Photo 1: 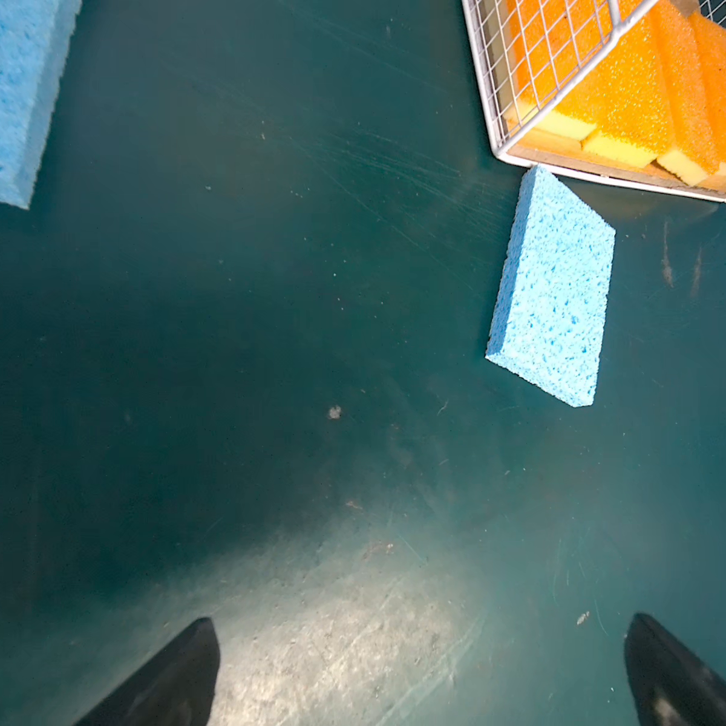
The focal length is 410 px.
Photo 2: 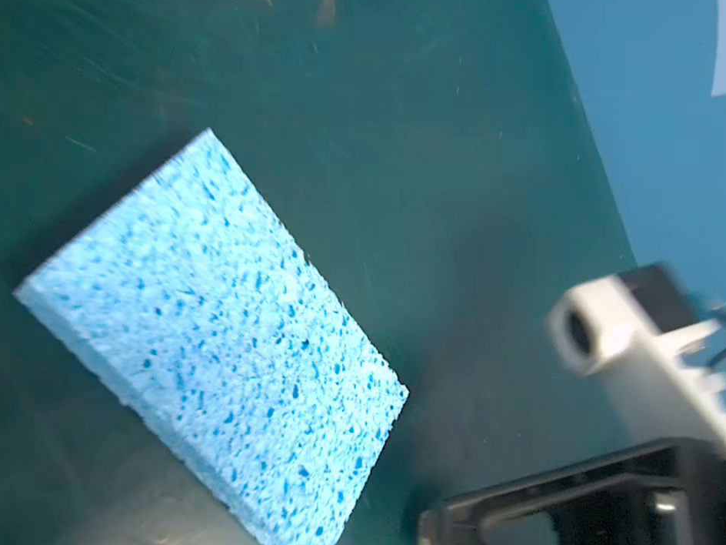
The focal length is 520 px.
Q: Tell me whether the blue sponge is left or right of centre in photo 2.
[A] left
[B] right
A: A
